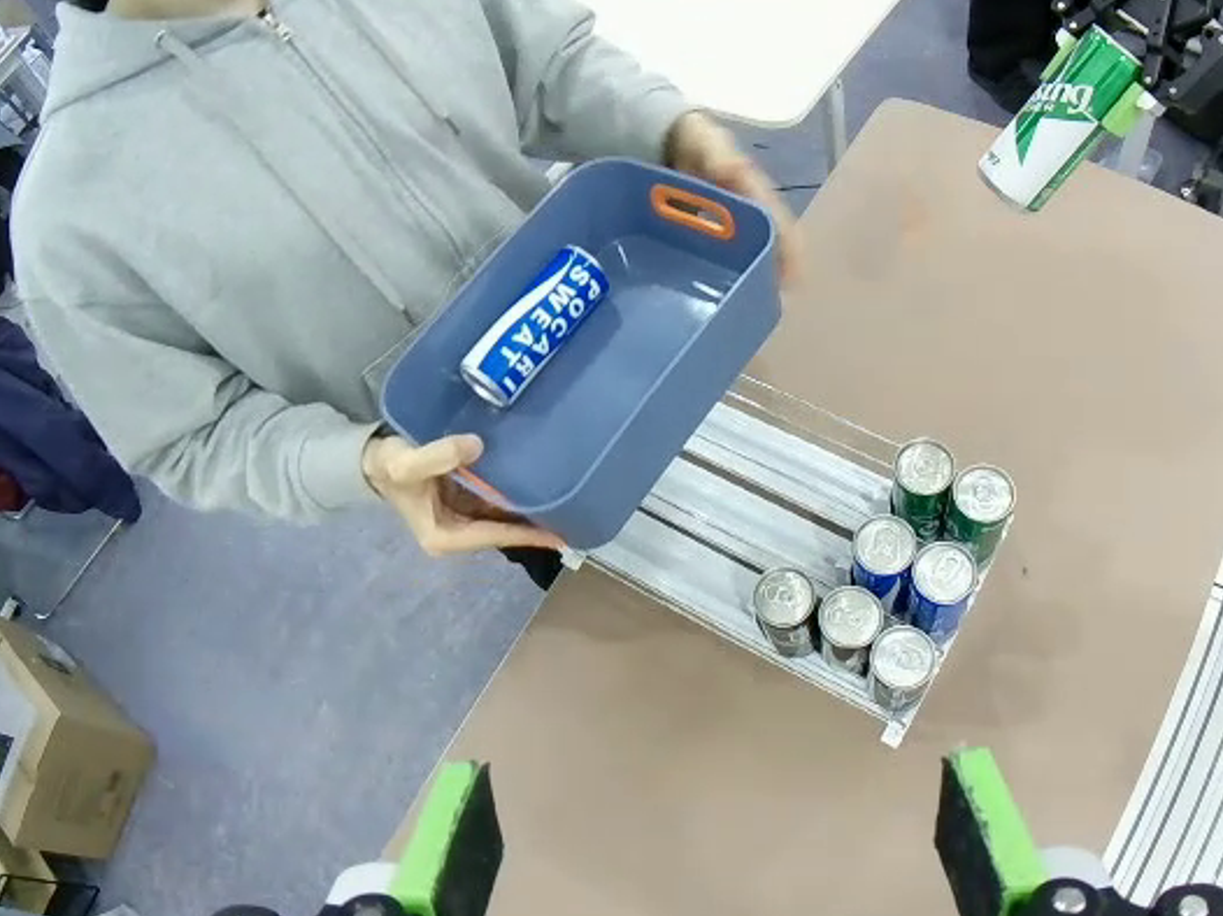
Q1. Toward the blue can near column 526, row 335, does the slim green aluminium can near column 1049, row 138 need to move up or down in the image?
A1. Down

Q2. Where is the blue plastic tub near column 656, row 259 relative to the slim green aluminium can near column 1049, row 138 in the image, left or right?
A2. Left

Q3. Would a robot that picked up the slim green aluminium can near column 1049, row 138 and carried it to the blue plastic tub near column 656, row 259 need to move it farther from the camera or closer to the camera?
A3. Farther

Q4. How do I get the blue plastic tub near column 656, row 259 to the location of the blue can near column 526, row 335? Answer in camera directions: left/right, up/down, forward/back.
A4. Left 3.8 inches / down 3.1 inches / back 2.5 inches

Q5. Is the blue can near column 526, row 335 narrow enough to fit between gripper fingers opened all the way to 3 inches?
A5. Yes

